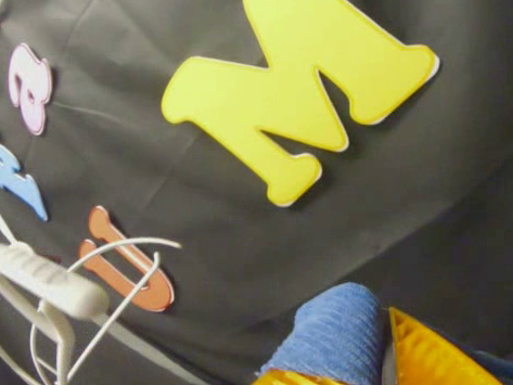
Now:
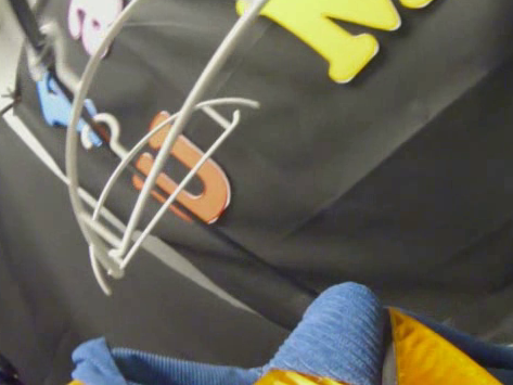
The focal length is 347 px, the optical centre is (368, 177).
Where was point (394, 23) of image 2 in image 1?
[341, 143]
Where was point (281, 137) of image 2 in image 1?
[222, 250]
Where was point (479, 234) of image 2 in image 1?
hidden
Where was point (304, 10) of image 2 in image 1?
[235, 120]
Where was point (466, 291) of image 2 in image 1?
hidden
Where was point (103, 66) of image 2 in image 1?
[40, 145]
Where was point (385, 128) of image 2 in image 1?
[331, 252]
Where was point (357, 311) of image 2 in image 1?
on the gripper
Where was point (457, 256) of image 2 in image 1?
hidden
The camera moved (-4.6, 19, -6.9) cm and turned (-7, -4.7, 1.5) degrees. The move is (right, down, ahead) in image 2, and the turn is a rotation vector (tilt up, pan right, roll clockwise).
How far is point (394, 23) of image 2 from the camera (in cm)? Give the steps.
In image 1: (341, 143)
Lens distortion: too large to triangulate
Depth by eye ≈ 55.4 cm
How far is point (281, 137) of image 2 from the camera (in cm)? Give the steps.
In image 1: (222, 250)
Lens distortion: too large to triangulate
Depth by eye ≈ 72.6 cm
